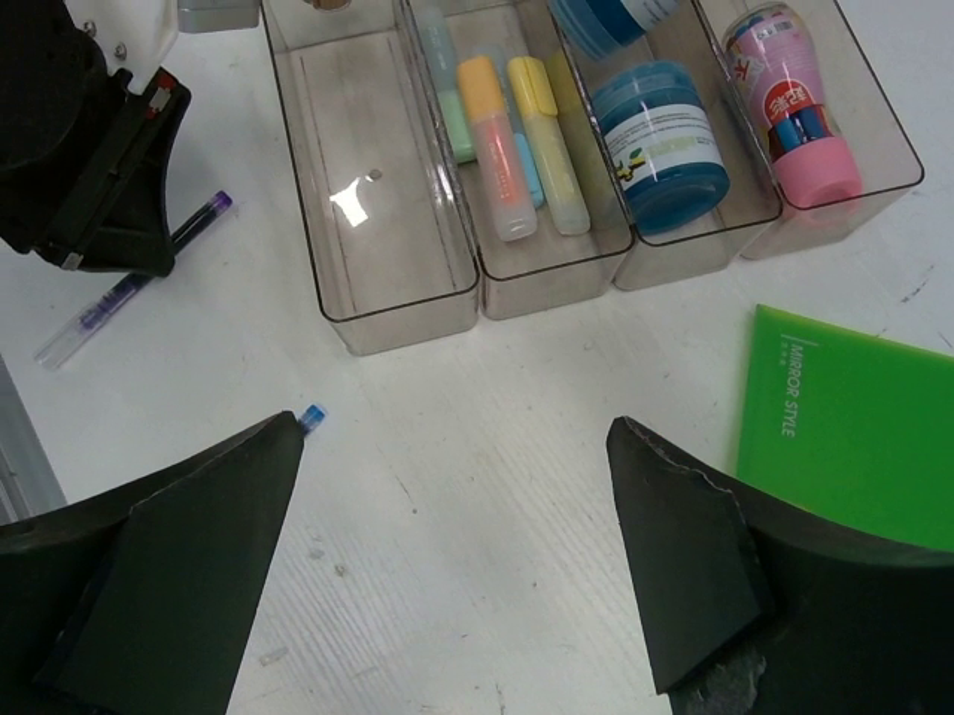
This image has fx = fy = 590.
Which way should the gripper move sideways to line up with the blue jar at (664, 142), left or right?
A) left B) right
B
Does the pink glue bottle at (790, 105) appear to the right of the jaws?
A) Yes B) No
A
